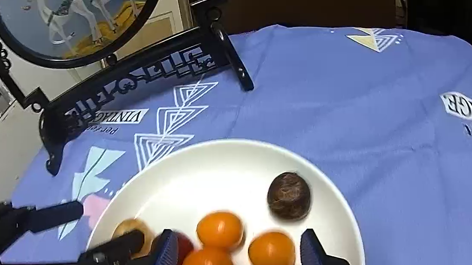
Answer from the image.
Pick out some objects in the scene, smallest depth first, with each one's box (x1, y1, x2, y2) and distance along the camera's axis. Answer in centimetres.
- orange fruit: [197, 211, 243, 251]; 20.8 cm
- dark brown mushroom: [267, 172, 311, 221]; 21.7 cm

